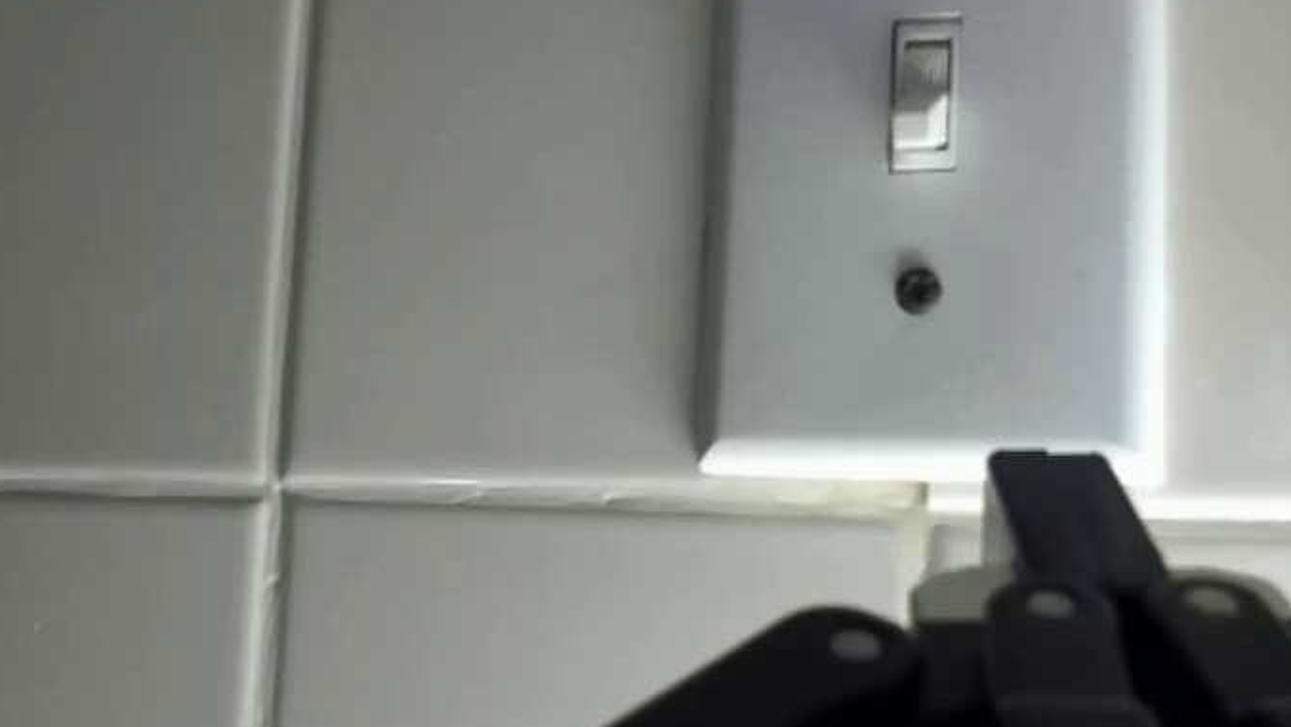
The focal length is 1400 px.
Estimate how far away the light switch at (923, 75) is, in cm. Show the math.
Real size ≈ 2.3 cm
Endpoints: (920, 169), (926, 19)
Apparent size = √((926 - 920)² + (169 - 19)²) = 150 px
Distance from the camera = focal length · real size / apparent size = 1400 · 2.3 / 150 = 21.5 cm
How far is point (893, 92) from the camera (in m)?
0.210
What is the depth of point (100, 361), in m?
0.247
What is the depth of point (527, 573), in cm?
22.1
